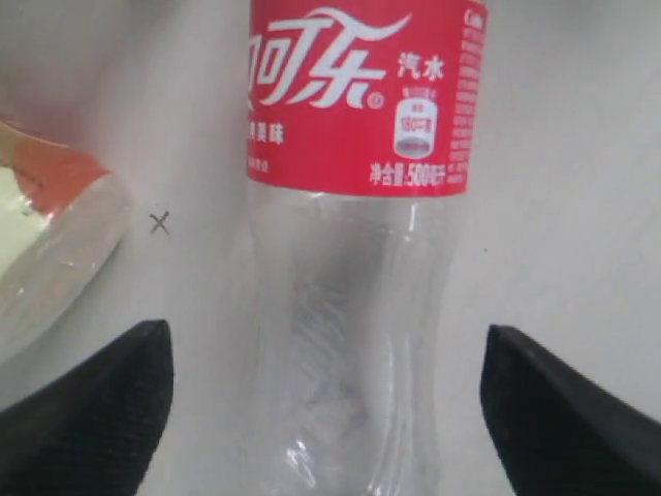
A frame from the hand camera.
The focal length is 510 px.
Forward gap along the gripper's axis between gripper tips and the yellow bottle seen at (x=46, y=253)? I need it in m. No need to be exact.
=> 0.02 meters
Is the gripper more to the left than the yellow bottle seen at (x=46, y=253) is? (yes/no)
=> No
